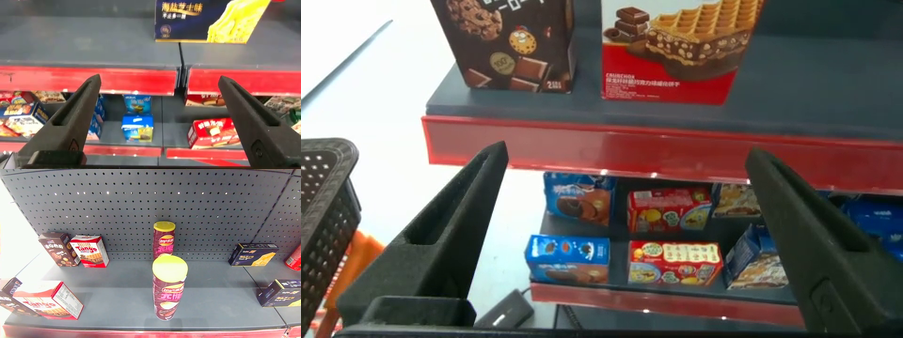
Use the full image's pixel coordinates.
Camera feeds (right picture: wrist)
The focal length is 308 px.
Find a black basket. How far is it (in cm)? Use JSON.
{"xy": [324, 216], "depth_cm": 25.8}
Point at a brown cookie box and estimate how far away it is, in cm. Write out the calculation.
Position in the image: (504, 42)
Endpoints: (451, 46), (570, 46)
Span in the image = 570 − 451 = 119 px
True span ≈ 9.3 cm
Distance from the camera = focal length × true span / span in the image = 308 × 9.3 / 119 = 24.1 cm
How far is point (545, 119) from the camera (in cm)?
24.4
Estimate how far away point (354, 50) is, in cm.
208.0
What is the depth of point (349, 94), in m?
1.799
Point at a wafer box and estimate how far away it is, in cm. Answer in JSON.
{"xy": [671, 47], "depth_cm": 21.1}
